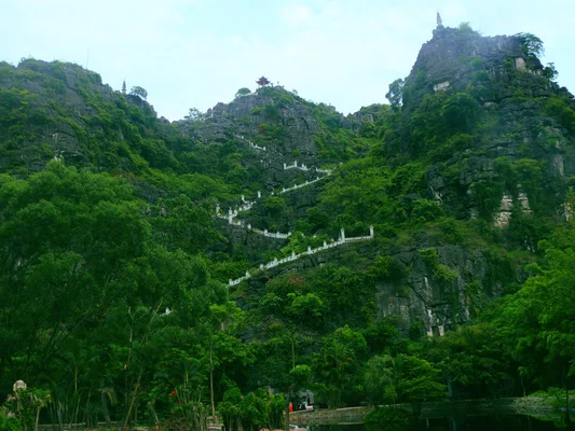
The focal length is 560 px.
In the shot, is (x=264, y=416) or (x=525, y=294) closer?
(x=264, y=416)

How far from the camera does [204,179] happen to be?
64055 millimetres

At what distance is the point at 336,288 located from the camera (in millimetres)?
35955

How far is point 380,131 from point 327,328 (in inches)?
1627

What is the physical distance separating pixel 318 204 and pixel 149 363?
111ft

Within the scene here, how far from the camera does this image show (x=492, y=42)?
196 feet

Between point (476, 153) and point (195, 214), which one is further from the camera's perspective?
point (476, 153)

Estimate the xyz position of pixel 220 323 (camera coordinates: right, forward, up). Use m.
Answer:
(-3.92, 32.66, -6.35)

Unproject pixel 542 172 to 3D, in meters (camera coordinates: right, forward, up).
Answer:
(20.20, 44.61, 3.38)

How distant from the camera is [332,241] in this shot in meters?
41.4

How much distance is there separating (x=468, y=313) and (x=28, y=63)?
58448 mm

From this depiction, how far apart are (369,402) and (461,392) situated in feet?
20.5

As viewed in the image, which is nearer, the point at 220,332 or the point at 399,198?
the point at 220,332

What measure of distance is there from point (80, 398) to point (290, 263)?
18524 millimetres

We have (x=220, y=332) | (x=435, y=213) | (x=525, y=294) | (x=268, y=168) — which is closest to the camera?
(x=525, y=294)

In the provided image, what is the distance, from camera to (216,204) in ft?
178

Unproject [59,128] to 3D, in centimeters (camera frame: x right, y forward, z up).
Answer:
(-2328, 5676, 888)

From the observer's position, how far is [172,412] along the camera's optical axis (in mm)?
20690

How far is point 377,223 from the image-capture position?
4539 centimetres

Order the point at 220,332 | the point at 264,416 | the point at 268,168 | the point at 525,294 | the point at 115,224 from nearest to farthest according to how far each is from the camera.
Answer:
the point at 115,224, the point at 264,416, the point at 525,294, the point at 220,332, the point at 268,168

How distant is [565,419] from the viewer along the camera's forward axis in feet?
75.7

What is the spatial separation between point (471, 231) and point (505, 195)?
4825 millimetres

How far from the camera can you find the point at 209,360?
26293 mm
